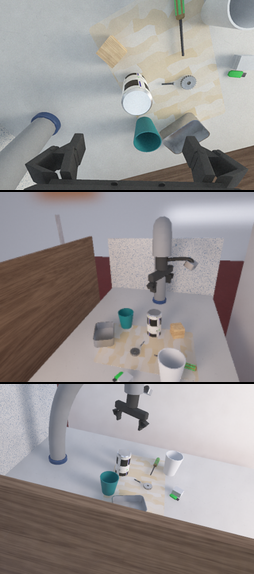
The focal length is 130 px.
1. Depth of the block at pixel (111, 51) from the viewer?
290 mm
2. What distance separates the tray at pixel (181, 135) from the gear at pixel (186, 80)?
208 mm
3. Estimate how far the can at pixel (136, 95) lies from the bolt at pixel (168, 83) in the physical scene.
153 mm
